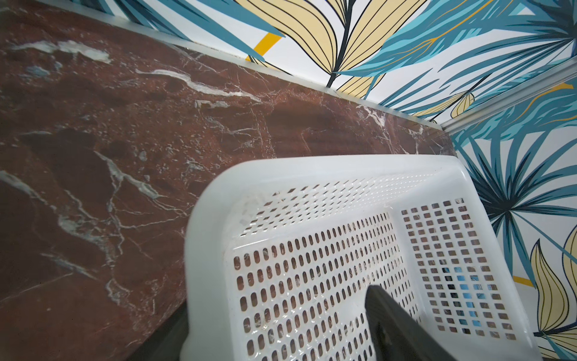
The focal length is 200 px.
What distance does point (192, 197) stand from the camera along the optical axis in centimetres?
18.7

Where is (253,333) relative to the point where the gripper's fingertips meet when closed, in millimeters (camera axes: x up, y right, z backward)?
(-71, -29, -75)

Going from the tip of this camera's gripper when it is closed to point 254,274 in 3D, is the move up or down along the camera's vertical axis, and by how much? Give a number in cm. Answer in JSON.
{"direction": "down", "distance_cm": 3.1}

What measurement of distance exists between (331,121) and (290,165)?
0.236 meters

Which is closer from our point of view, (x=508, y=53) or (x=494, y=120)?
(x=508, y=53)

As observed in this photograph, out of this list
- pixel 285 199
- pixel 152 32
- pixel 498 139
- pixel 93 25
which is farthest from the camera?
pixel 498 139

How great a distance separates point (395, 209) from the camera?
321 mm

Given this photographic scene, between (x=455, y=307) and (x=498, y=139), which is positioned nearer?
(x=455, y=307)

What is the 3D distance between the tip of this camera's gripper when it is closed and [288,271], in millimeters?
114

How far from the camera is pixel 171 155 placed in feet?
0.618

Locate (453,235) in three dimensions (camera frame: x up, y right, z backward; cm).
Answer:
(-7.0, 22.4, -27.3)

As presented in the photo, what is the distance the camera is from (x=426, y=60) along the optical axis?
38.4cm

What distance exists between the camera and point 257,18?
0.823 ft

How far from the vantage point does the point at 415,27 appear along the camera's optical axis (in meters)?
0.312

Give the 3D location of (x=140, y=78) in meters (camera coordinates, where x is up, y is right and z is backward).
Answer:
(0.091, -0.142, -0.195)

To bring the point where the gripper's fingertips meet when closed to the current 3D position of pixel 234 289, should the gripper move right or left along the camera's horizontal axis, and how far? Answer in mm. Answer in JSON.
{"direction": "left", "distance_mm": 45}

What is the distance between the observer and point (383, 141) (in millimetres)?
404

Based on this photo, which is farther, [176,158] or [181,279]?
[176,158]

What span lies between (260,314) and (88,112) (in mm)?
214

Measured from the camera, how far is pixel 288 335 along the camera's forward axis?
0.185 m

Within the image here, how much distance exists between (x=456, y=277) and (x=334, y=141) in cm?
24.0

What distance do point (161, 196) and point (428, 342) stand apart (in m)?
0.192

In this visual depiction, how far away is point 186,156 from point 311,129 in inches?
7.00

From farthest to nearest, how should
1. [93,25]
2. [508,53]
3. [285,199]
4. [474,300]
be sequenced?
[508,53], [474,300], [93,25], [285,199]

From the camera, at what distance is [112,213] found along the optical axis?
0.507 feet

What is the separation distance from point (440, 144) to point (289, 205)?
59.4cm

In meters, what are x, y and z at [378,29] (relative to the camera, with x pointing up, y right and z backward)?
(0.209, 0.136, -0.301)
